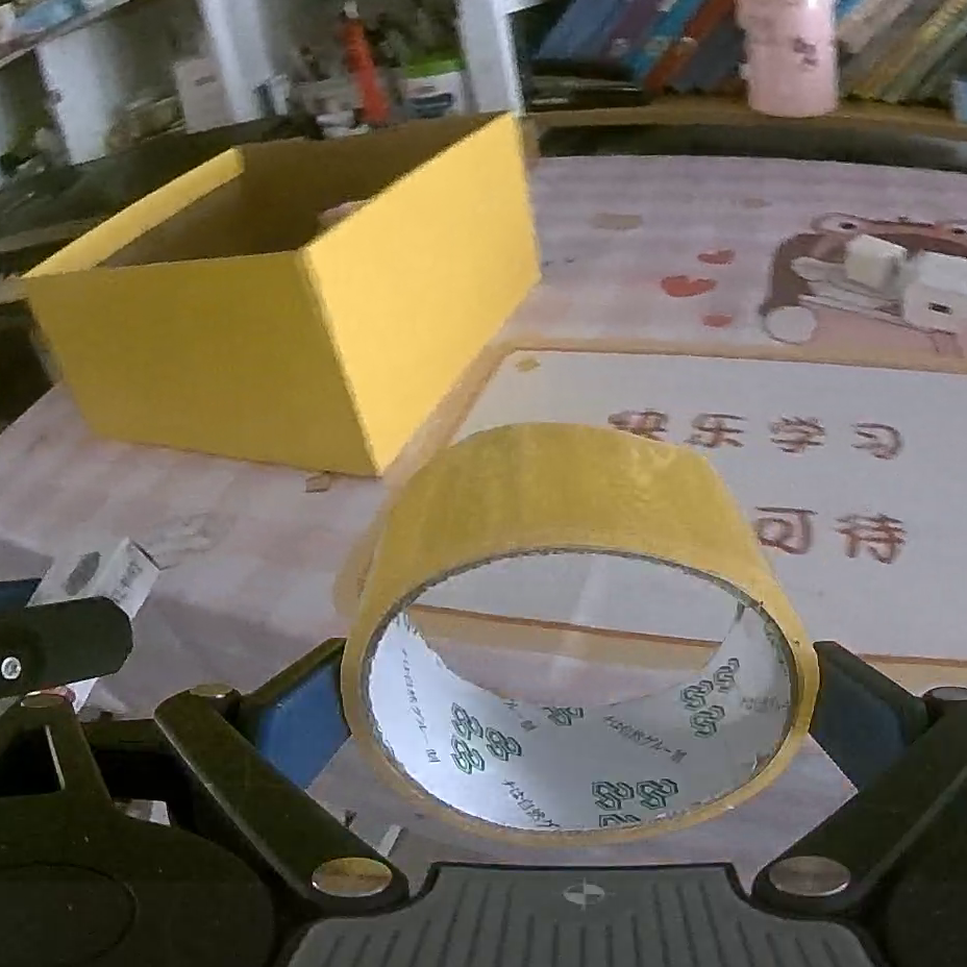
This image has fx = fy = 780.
> To pick up the yellow tape roll, how wide is it across, in centimeters?
7.2
> Which one is deeper in the image, the yellow cardboard box or the yellow tape roll?
yellow cardboard box
